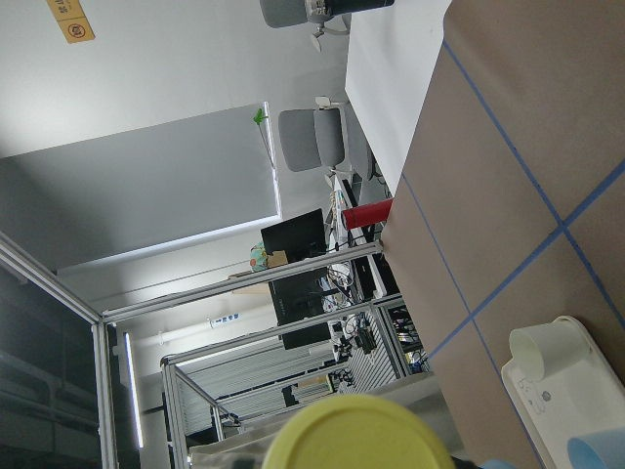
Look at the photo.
depth margin the spot at (220, 444) over the spot at (108, 442) (m): 0.559
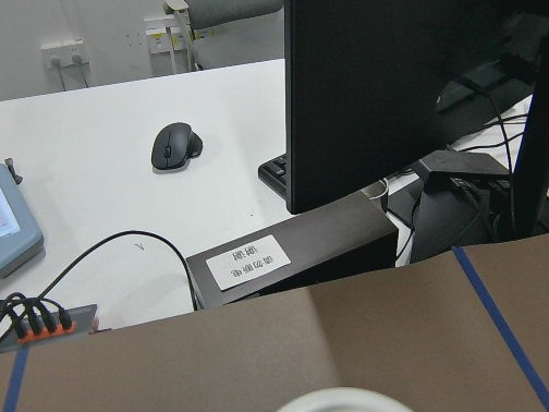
depth margin the spot at (181, 97) over the spot at (523, 312) (m): 0.533
